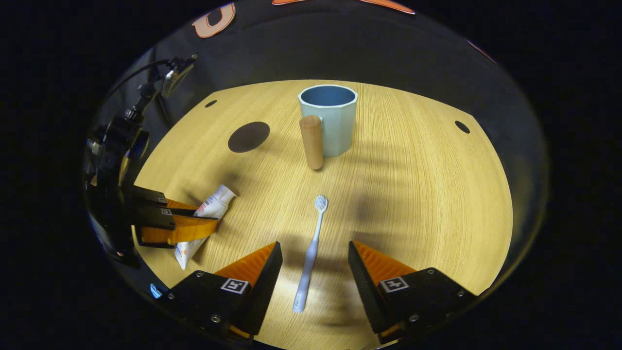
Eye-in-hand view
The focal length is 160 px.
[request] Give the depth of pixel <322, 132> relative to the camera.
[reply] ~19.6 centimeters
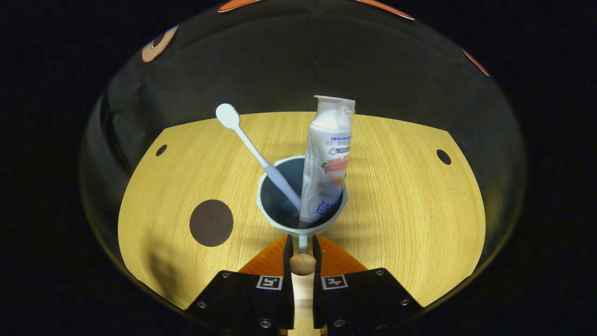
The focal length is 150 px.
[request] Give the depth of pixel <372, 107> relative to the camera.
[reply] ~33.6 centimeters
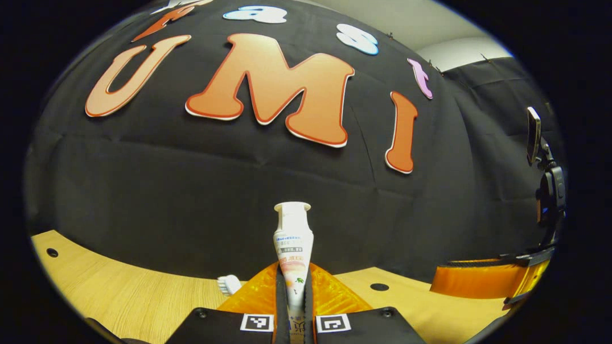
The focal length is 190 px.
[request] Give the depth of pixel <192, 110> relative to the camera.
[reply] ~30.7 centimeters
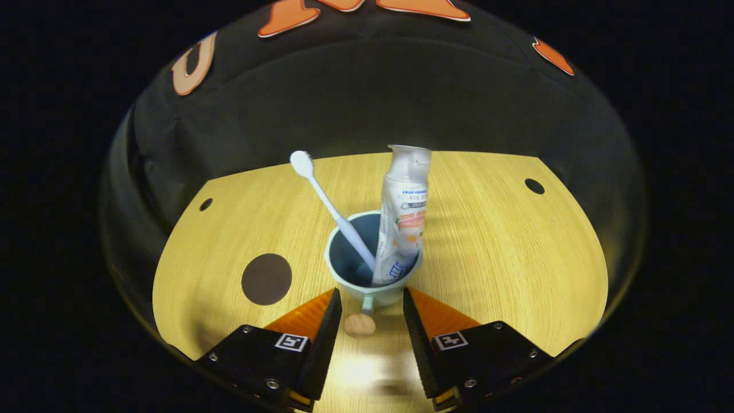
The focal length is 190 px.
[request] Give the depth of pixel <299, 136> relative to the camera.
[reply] ~37.7 centimeters
